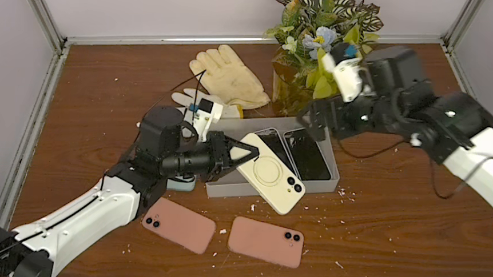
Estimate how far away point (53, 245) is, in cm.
46.5
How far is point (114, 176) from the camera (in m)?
0.623
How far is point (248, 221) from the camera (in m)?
0.884
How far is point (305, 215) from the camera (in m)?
0.903
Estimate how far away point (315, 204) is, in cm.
91.6
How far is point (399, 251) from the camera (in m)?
0.869
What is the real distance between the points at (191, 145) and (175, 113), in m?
0.065
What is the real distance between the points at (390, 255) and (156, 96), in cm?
66.9
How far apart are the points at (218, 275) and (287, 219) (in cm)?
18.8
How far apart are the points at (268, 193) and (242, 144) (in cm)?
9.9
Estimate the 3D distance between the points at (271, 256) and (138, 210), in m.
0.353
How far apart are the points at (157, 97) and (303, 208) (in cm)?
47.3
